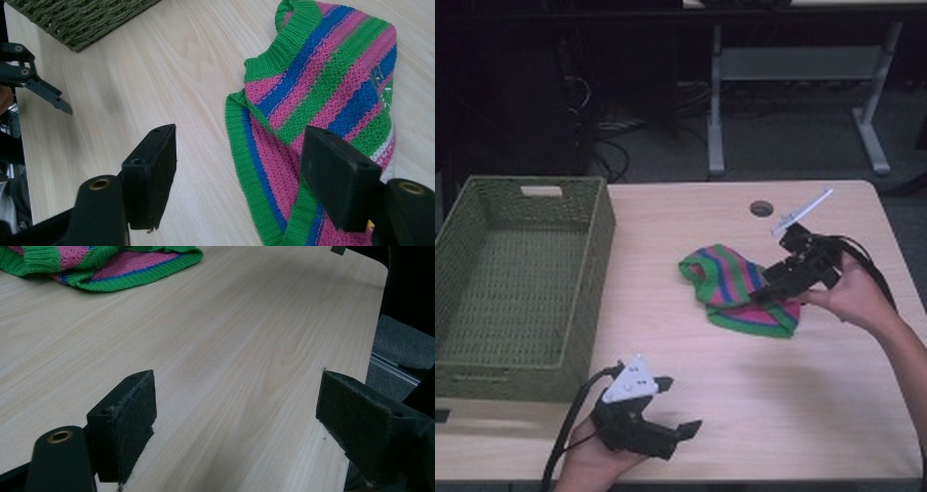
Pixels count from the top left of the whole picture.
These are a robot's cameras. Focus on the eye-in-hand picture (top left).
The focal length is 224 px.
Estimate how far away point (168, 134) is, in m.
0.090
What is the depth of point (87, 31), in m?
0.295
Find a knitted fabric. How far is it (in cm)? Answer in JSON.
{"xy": [317, 87], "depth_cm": 17.2}
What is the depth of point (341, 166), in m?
0.072
